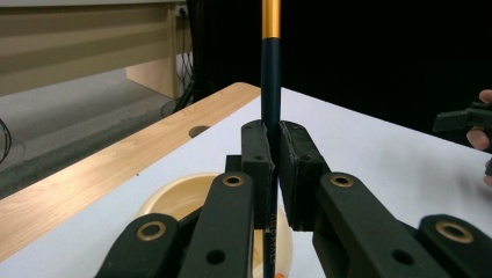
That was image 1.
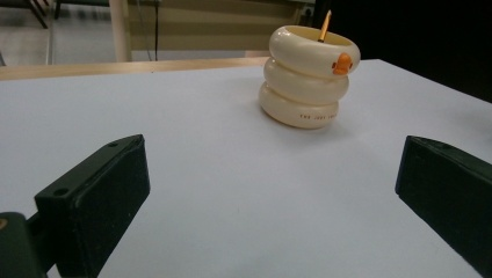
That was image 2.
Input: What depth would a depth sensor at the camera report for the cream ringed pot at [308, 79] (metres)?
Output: 0.265 meters
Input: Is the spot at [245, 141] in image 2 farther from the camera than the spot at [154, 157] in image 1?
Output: no
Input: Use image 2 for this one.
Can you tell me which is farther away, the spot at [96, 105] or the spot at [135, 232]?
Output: the spot at [96, 105]
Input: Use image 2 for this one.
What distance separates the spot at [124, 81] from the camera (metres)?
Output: 0.329 meters
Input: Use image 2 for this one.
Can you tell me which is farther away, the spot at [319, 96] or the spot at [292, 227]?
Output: the spot at [319, 96]
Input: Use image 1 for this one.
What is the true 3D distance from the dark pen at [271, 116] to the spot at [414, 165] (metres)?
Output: 0.397 meters
